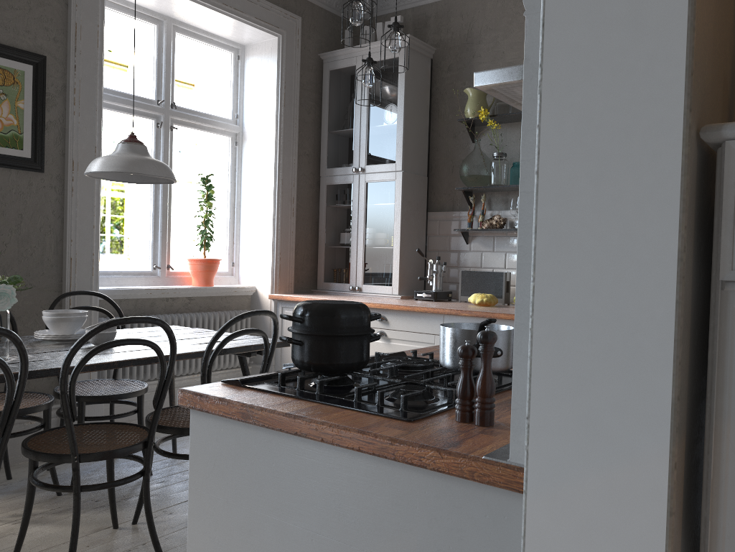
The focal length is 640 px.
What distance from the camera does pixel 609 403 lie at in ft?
2.44

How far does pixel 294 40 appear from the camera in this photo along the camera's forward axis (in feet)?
15.9

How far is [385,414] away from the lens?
1105mm

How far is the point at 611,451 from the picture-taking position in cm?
74

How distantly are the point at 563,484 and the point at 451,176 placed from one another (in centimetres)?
419

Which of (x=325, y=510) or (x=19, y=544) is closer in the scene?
(x=325, y=510)

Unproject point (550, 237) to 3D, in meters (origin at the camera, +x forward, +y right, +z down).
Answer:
(0.79, 0.19, -0.05)

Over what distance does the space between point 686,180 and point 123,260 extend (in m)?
8.27

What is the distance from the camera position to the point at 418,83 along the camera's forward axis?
473 centimetres

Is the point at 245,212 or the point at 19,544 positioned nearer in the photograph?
the point at 19,544

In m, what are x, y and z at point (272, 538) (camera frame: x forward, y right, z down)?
(1.15, -0.22, 0.47)

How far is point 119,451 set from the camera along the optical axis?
2.20 metres

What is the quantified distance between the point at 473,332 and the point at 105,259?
7493 mm

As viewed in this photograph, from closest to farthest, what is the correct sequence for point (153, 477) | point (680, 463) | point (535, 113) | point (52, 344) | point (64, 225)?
point (680, 463), point (535, 113), point (52, 344), point (153, 477), point (64, 225)

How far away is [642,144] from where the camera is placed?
724mm

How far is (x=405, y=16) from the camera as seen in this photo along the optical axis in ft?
16.7

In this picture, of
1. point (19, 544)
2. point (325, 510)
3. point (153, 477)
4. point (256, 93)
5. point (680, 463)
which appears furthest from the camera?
point (256, 93)

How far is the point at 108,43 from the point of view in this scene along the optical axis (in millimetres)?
7786

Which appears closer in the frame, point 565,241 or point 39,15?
point 565,241

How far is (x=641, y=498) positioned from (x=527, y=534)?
156 millimetres

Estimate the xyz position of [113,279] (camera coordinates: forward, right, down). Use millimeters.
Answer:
(4144, -1833, 26)

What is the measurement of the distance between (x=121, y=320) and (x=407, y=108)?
3057mm

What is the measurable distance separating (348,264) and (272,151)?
103 centimetres
